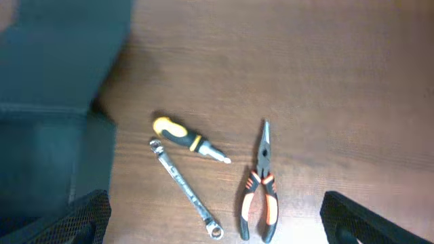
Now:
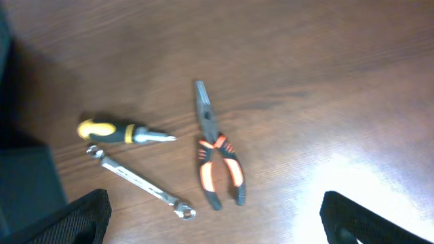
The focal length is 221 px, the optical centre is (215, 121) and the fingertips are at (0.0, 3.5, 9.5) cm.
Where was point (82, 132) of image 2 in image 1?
[156, 125]
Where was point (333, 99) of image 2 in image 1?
[371, 180]
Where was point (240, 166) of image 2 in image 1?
[278, 208]
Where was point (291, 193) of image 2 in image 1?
out of view
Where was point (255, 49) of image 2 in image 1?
[320, 115]
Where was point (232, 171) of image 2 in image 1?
[269, 209]
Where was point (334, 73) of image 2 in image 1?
[378, 159]
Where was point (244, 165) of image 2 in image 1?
[280, 208]
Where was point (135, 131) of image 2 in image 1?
[201, 142]
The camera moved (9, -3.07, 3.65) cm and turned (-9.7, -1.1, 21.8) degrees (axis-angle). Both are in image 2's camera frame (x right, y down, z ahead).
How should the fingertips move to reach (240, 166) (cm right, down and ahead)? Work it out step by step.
In image 1: (278, 208)
Lens distortion: small
Corrected for the turn = (278, 208) rotated by (9.7, 1.1, -21.8) degrees = (300, 140)
Shift in x = 300 - 240 = 60 px
Pixels from centre = 300 - 215 = 85 px
Depth = (focal length × move right - pixels from centre × move ahead) / shift = (221 × 9 - 85 × 3.65) / 60 = (1989 - 310.25) / 60 = 1678.75 / 60 = 28.0 cm
Right of the camera ≈ 3.3 cm
Down from the camera ≈ 5.8 cm
Offset = (right, down, depth) - fingertips = (3.3, 5.8, 28.0) - (0.0, 3.5, 9.5) = (3.3, 2.3, 18.5) cm
Between the fingers? no
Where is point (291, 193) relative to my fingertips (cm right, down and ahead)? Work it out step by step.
In image 1: out of view, so can't triangulate
Estimated depth ≈ 28.7 cm
Right of the camera ≈ 10.0 cm
Down from the camera ≈ 9.5 cm
Offset = (right, down, depth) - fingertips = (10.0, 9.5, 28.7) - (0.0, 3.5, 9.5) = (10.0, 6.0, 19.2) cm
Between the fingers? no
